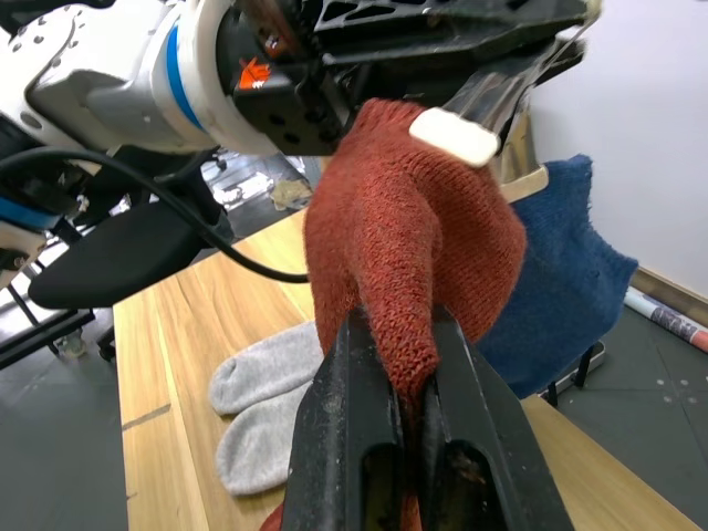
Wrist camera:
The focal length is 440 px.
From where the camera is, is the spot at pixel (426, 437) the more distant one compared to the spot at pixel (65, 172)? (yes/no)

No

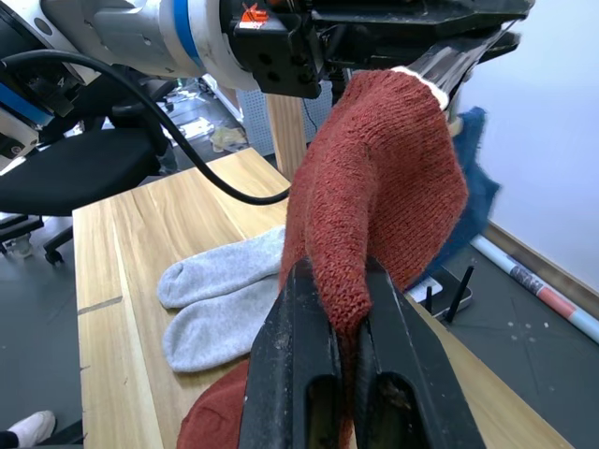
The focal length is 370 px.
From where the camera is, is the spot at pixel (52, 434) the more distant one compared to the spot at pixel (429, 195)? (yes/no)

Yes

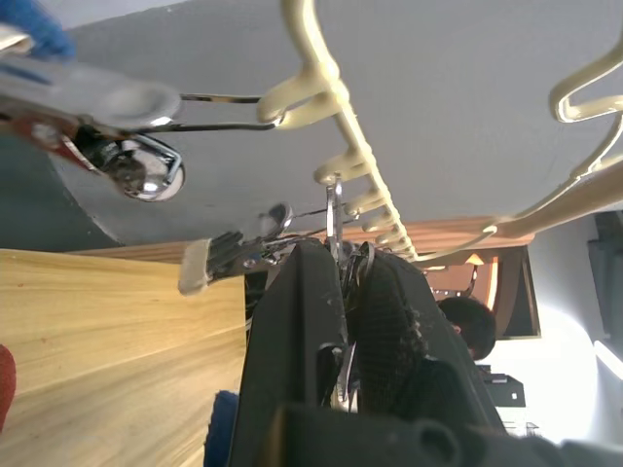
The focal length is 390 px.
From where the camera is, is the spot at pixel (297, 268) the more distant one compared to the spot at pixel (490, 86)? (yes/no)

No

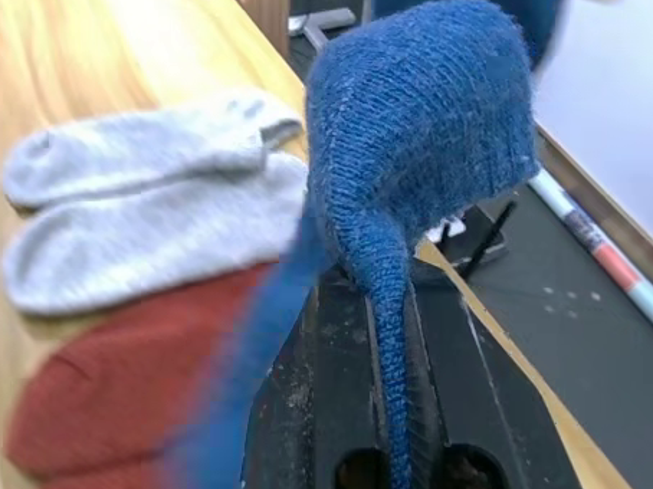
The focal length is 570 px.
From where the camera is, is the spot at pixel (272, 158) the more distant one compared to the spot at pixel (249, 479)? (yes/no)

Yes

